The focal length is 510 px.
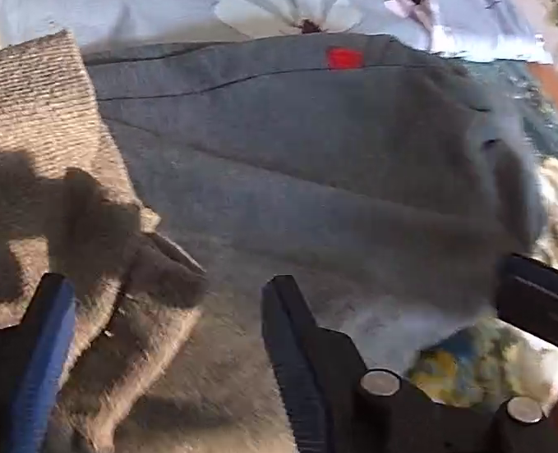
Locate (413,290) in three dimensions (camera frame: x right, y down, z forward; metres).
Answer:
(0.062, 0.030, 0.225)

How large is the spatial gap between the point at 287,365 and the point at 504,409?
0.044 meters

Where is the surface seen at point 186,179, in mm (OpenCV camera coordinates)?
(-37, -19, 198)

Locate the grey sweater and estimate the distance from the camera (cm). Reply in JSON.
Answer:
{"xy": [276, 149], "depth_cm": 23.0}

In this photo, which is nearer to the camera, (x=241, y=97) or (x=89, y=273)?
(x=89, y=273)

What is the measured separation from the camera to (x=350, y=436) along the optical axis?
0.248ft

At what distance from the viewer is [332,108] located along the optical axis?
25.3cm

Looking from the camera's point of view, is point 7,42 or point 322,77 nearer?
point 7,42

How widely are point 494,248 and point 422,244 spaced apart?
0.049m

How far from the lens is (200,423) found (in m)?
0.152

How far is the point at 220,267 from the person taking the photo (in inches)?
7.35

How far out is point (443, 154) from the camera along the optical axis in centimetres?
27.5

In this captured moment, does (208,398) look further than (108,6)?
No

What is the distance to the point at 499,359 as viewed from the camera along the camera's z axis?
299mm

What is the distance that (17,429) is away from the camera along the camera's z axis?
0.214ft

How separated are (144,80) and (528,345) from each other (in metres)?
0.311

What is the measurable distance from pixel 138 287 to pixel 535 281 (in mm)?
164

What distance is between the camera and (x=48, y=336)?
8.5 cm
